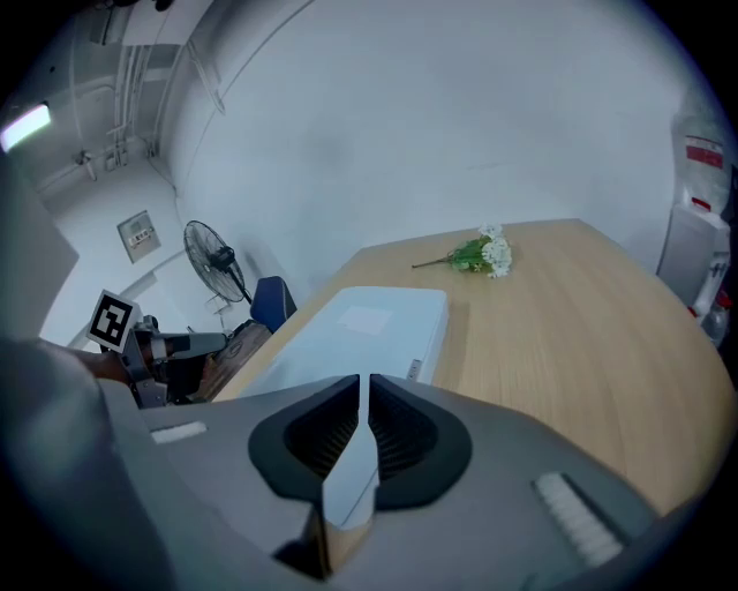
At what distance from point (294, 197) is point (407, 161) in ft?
2.12

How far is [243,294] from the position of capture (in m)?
1.41

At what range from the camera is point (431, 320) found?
23.4cm

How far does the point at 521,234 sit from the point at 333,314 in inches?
24.20

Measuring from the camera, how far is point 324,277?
3.764 feet

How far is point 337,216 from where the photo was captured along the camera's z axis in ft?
2.77

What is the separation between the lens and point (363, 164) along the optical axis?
0.64 metres

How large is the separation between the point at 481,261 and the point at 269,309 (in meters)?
0.93

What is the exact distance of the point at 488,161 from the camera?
45.0cm

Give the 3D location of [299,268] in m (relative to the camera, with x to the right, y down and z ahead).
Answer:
(-0.487, -0.172, 1.209)

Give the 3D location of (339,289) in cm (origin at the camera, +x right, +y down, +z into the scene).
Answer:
(-8.9, -1.0, 57.3)

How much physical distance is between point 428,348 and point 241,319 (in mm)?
3021

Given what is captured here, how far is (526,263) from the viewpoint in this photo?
33.1 cm

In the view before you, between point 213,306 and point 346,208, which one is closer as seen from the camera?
point 346,208

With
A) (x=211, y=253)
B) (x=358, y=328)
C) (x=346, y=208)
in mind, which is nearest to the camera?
(x=358, y=328)

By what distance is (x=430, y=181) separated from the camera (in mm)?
582

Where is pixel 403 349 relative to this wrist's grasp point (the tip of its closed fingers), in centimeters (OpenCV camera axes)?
(5.2, 1.8, 10.2)

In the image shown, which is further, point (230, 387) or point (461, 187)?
point (461, 187)

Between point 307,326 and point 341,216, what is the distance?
0.68 metres

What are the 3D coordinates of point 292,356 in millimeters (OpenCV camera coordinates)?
(-121, 105, 263)

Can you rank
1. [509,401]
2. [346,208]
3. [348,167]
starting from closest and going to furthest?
1. [509,401]
2. [348,167]
3. [346,208]

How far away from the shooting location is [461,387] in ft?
0.64

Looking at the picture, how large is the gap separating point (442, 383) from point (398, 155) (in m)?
0.75

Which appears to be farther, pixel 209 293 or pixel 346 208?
pixel 209 293

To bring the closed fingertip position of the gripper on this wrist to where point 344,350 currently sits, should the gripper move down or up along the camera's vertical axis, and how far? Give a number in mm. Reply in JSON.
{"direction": "down", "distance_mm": 30}

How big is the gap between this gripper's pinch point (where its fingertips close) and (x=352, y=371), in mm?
109

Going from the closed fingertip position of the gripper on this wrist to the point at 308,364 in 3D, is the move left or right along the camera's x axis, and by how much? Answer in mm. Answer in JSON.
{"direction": "left", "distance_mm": 78}
